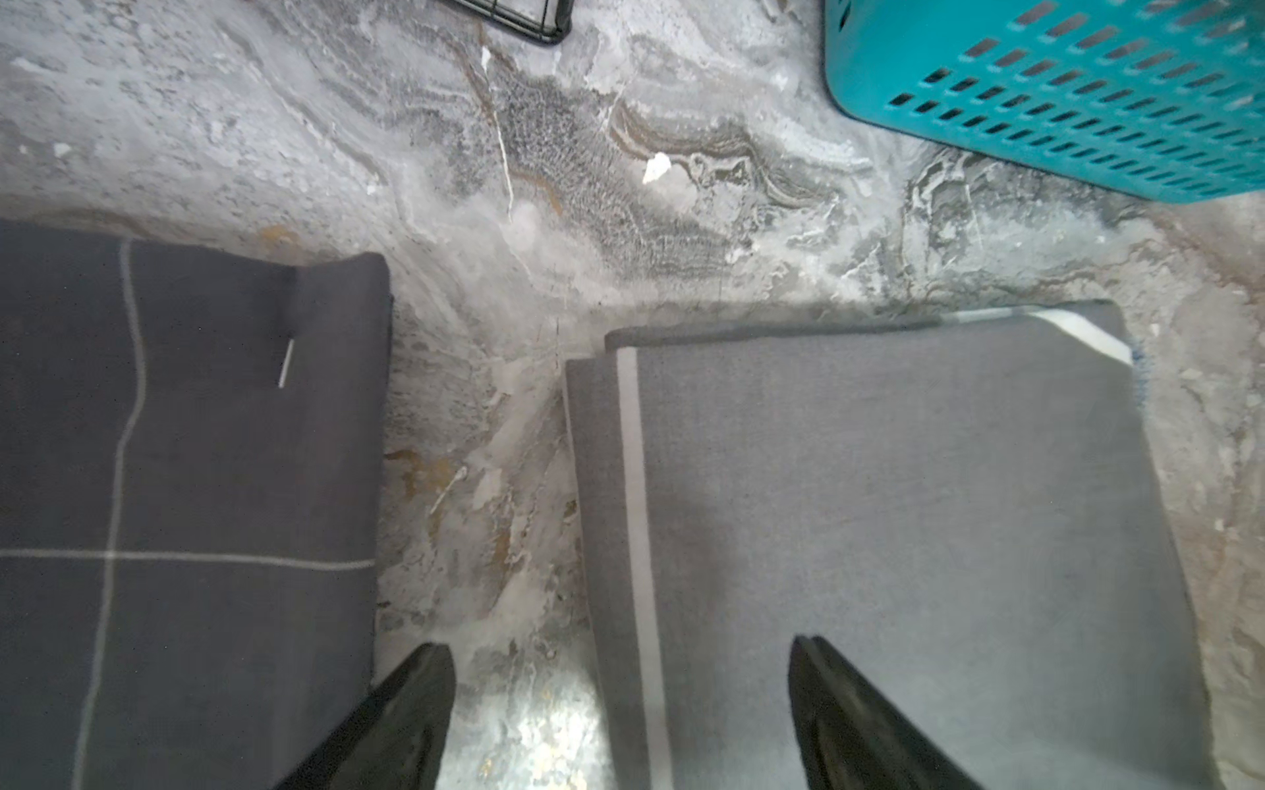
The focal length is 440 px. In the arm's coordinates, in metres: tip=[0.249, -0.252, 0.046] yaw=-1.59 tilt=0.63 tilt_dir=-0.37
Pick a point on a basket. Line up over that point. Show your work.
Basket: at (1113, 94)
Going straight down, the gripper lands at: (604, 616)
Gap right in the image ≈ 0.153 m
Gap up in the image ≈ 0.143 m
Image right, in the arm's axes = (cos(yaw), sin(yaw)) = (cos(-1.59), sin(-1.59)) = (-0.019, -1.000)
Image up, in the arm's axes = (-sin(yaw), cos(yaw)) = (1.000, -0.019)
Move = gap right × image right + gap up × image up = 0.153 × (-0.019, -1.000) + 0.143 × (1.000, -0.019) = (0.140, -0.156) m
Target = tip + move = (0.249, -0.252) + (0.140, -0.156) = (0.389, -0.408) m
Distance to move = √(0.140² + (-0.156)²) = 0.210 m
Lined up to begin with (within 0.02 m)? 0.210 ≥ 0.02, so no
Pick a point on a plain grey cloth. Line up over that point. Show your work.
Plain grey cloth: at (902, 492)
Going straight down, the gripper lands at: (604, 616)
Gap right in the image ≈ 0.089 m
Gap up in the image ≈ 0.029 m
Image right, in the arm's axes = (cos(yaw), sin(yaw)) = (cos(-1.59), sin(-1.59)) = (-0.019, -1.000)
Image up, in the arm's axes = (-sin(yaw), cos(yaw)) = (1.000, -0.019)
Move = gap right × image right + gap up × image up = 0.089 × (-0.019, -1.000) + 0.029 × (1.000, -0.019) = (0.027, -0.090) m
Target = tip + move = (0.249, -0.252) + (0.027, -0.090) = (0.276, -0.342) m
Distance to move = √(0.027² + (-0.090)²) = 0.094 m
Lined up to begin with (within 0.02 m)? 0.094 ≥ 0.02, so no
